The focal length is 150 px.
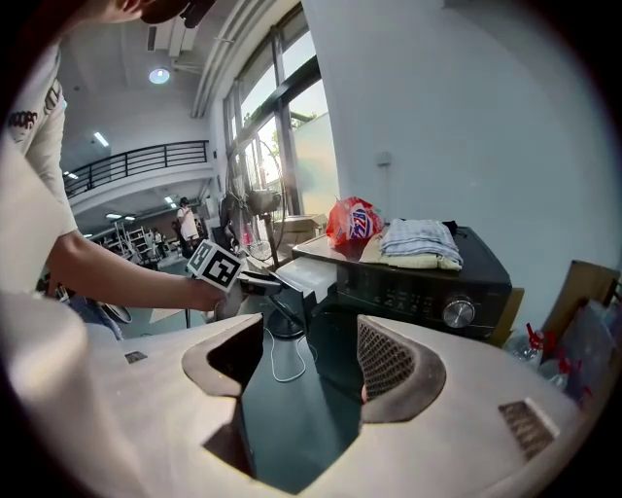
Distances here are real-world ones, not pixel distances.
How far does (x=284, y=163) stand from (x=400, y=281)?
83.50 inches

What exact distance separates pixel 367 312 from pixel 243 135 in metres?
3.503

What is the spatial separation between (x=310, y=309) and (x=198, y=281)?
242 millimetres

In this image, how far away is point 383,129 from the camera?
2.445 feet

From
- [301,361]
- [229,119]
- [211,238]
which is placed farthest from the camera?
[211,238]

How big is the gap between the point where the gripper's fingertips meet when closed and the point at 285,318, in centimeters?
130.2

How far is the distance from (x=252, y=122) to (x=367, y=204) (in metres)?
2.797

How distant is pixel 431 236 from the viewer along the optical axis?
287 millimetres

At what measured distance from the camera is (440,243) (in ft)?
0.866

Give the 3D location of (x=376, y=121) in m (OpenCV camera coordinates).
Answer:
(0.436, -0.825, 0.748)

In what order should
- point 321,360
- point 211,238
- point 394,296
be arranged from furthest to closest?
point 211,238 → point 321,360 → point 394,296

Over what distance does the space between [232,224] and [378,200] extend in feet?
9.026

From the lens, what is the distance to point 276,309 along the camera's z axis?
1.377 m

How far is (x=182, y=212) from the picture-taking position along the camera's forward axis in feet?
9.126

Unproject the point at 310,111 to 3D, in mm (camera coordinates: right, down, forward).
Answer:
(-1, -1649, 1427)

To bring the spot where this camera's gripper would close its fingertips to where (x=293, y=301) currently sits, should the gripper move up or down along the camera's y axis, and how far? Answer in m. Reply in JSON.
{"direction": "down", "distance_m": 0.080}

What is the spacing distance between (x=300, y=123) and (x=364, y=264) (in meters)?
2.085

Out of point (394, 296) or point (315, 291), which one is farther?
point (315, 291)

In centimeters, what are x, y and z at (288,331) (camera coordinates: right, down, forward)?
(-18.7, 71.1, 111.5)

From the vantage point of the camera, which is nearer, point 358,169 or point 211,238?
point 358,169

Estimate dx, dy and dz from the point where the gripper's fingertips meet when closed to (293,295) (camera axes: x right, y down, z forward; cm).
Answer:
(-3.4, 6.2, 22.5)

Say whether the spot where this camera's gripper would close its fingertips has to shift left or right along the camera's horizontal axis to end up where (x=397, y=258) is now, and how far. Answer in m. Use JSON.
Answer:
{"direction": "right", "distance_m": 0.192}

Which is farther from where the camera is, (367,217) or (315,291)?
(367,217)

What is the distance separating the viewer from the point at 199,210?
4.301m

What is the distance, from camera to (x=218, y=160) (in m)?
3.223

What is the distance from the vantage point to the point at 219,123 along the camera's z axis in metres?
2.957

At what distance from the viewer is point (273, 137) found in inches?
77.10
